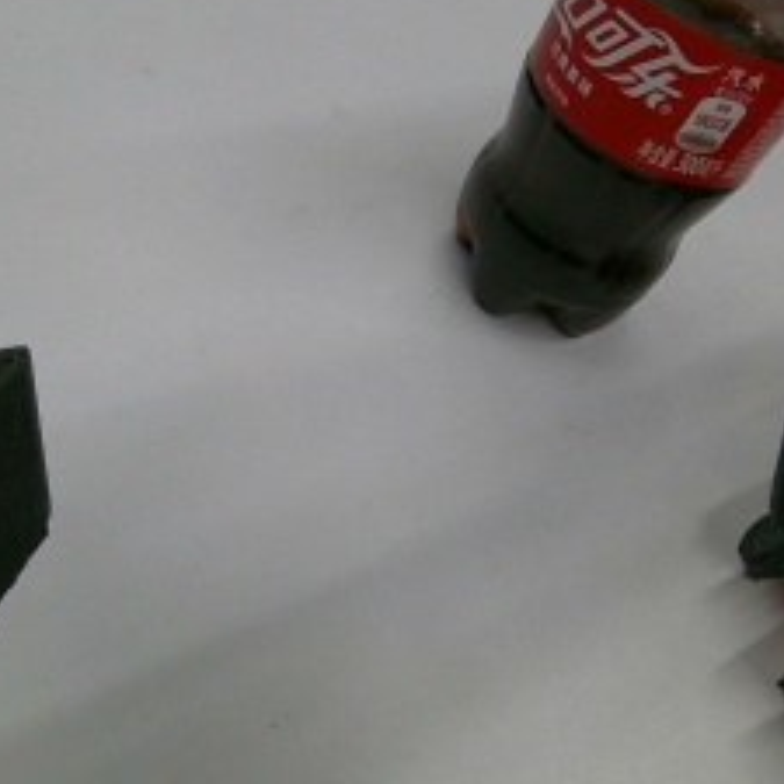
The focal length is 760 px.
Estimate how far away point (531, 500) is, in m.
0.190
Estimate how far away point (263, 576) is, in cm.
16.3
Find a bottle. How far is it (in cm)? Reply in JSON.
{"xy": [695, 43], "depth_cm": 14.8}
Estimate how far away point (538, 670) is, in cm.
16.7
